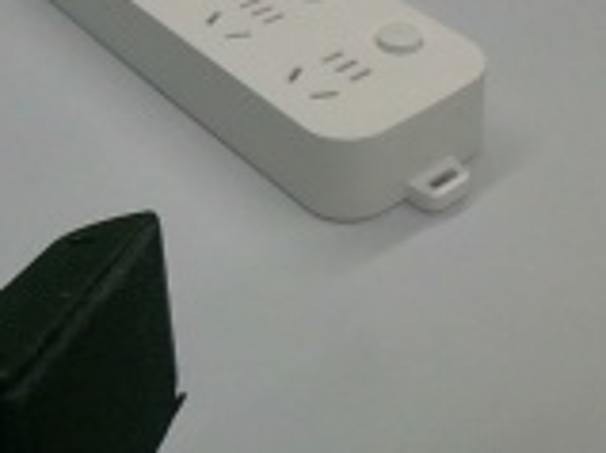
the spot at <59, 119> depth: 29.8 centimetres.
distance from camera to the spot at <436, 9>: 33.9 centimetres.
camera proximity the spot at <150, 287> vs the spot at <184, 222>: The spot at <150, 287>.
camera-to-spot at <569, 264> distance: 23.4 centimetres.
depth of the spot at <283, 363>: 21.6 centimetres.
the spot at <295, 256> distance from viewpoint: 24.5 centimetres.
